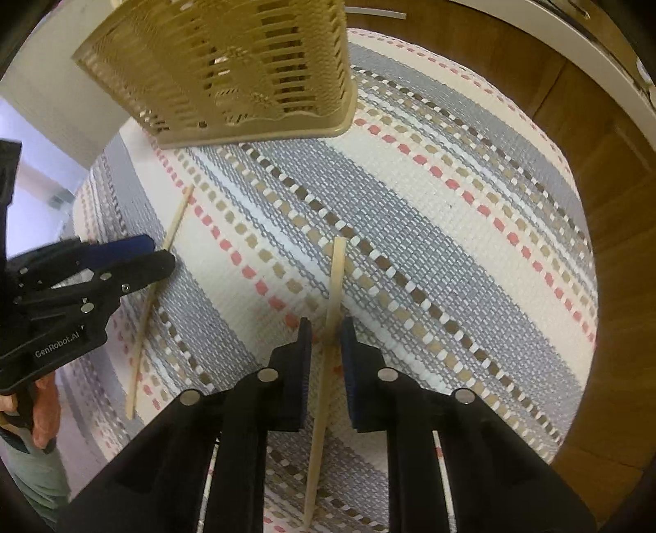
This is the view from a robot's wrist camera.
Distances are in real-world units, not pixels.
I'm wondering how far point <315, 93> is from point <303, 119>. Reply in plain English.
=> Somewhere around 24 mm.
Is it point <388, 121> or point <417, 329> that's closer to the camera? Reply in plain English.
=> Point <417, 329> is in front.
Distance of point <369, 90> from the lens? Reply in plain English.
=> The camera is 165 mm from point <369, 90>.
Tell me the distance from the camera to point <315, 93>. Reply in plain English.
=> 124 mm or so.
